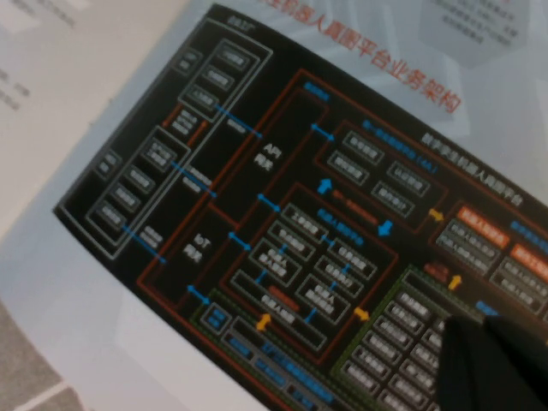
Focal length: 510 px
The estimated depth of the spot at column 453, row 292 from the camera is 6 inches.
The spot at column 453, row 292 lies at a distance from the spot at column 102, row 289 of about 4 inches.
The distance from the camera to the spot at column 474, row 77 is 6 inches.
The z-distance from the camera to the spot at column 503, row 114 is 6 inches.
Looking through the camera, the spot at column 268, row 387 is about 6 inches away.
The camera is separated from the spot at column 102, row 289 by 7 inches.
